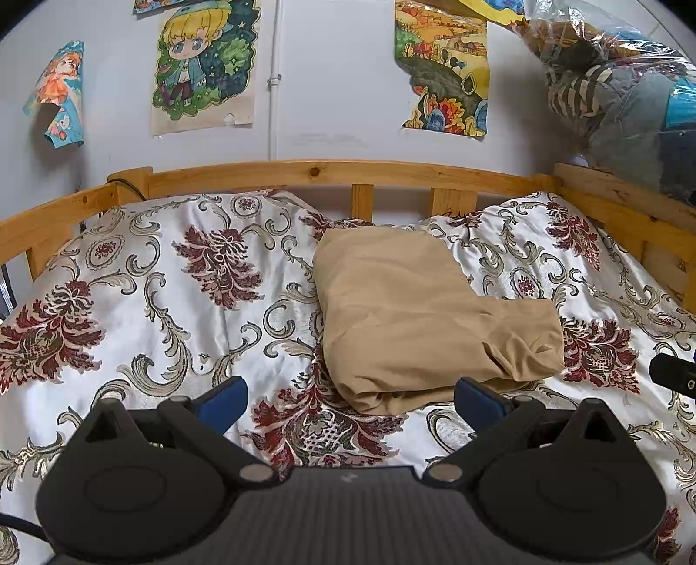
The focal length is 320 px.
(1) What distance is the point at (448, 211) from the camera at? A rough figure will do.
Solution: Roughly 73 cm.
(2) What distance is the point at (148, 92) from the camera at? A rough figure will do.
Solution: Roughly 54 cm.
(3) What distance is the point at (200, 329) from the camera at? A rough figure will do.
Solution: Roughly 35 cm.
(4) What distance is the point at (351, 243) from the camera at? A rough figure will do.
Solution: Roughly 44 cm.
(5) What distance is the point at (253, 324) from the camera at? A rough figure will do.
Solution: Roughly 41 cm.
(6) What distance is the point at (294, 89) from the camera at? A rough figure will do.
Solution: Roughly 62 cm.
